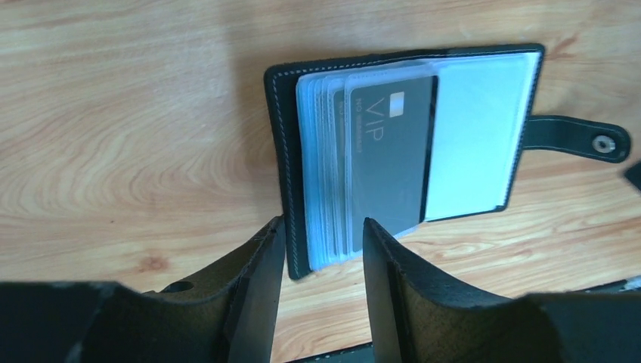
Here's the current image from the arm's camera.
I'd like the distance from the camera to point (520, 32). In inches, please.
6.7 inches.
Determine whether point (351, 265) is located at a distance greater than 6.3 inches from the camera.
Yes.
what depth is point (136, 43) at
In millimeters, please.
142 millimeters.
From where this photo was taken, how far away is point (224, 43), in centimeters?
14.8 centimeters.
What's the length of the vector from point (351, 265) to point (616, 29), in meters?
0.206 meters.
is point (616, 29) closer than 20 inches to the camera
Yes.
